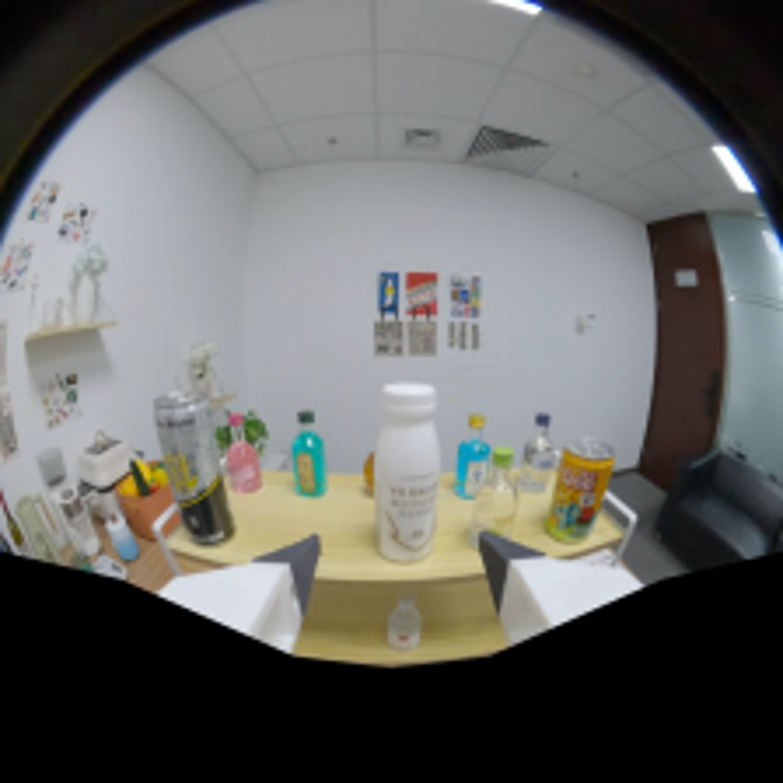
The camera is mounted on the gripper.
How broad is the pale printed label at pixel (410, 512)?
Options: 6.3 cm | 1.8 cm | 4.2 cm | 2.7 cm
4.2 cm
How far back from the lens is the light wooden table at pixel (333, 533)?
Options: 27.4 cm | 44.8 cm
27.4 cm
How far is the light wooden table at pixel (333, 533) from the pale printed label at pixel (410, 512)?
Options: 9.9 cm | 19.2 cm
9.9 cm
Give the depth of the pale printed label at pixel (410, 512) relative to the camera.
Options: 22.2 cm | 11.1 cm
22.2 cm
